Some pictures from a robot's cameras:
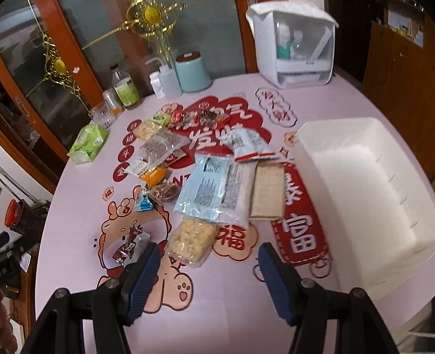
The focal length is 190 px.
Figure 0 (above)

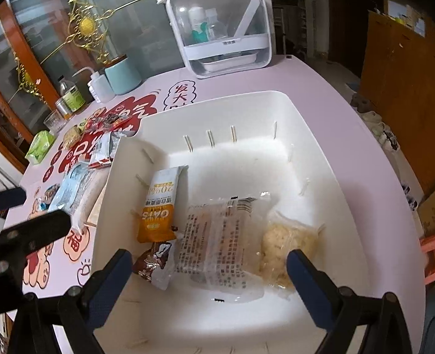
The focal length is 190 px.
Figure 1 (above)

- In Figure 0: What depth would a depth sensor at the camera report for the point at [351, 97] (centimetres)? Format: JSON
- {"estimate_cm": 51.4}
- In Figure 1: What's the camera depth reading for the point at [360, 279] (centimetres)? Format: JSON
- {"estimate_cm": 10.1}
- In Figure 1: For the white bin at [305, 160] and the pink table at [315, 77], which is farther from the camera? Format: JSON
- {"estimate": "pink table"}
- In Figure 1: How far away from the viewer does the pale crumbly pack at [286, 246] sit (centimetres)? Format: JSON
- {"estimate_cm": 17.8}
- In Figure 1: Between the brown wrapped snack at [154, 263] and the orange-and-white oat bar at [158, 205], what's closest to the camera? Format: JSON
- {"estimate": "brown wrapped snack"}
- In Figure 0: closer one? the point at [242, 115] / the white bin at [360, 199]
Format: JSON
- {"estimate": "white bin at [360, 199]"}
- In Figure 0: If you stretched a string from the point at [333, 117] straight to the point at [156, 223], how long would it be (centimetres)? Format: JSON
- {"estimate_cm": 53.4}
